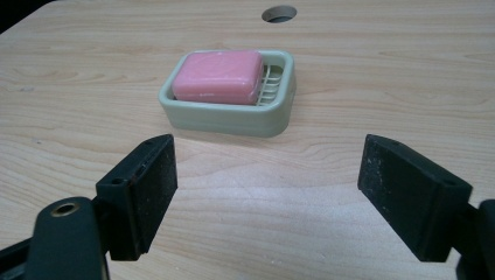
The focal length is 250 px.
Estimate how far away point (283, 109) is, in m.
0.213
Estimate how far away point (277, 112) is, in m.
0.209
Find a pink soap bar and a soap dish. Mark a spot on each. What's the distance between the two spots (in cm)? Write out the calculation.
Pink soap bar: pixel (218, 75), depth ≈ 22.2 cm
Soap dish: pixel (258, 119), depth ≈ 21.1 cm
Gap across the image ≈ 5.2 cm
Depth gap = 22.2 − 21.1 = 1.1 cm
Straight-line distance = √(gap across the image² + depth gap²) = √(5.2² + 1.1²) = 5.3 cm
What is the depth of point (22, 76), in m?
0.376
